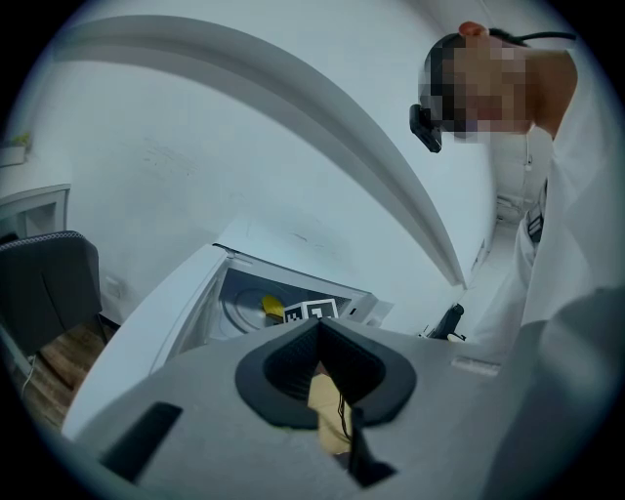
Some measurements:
Which has the larger distance to the camera, pixel (420,315) or pixel (379,215)? Return JSON.
=> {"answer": "pixel (420,315)"}
Which has the larger distance to the camera, pixel (393,227) or pixel (379,167)? Return JSON.
=> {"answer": "pixel (393,227)"}
Which has the larger distance to the camera, pixel (306,112) or pixel (315,273)? Return JSON.
=> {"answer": "pixel (306,112)"}
Are the camera and pixel (315,221) separated by more than 1000 millimeters? Return JSON.
=> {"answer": false}
distance pixel (315,273) and pixel (315,221)
(Unit: millimetres) Return JSON.
=> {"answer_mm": 387}
